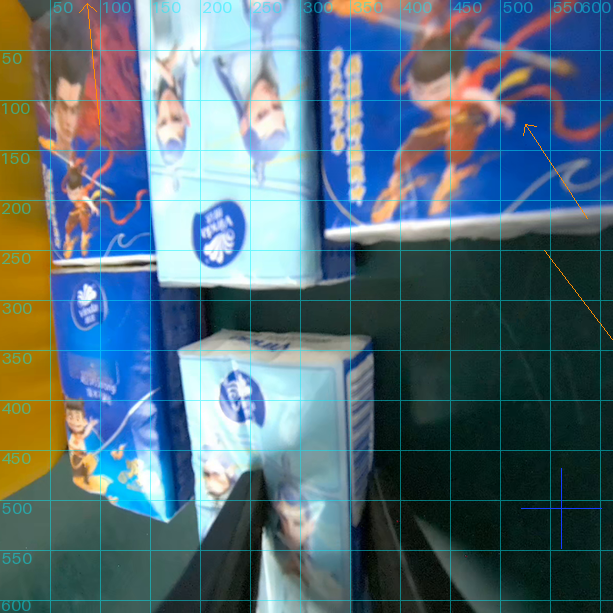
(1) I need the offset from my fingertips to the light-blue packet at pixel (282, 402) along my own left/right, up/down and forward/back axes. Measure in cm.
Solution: 0.5 cm left, then 3.0 cm up, then 0.2 cm forward
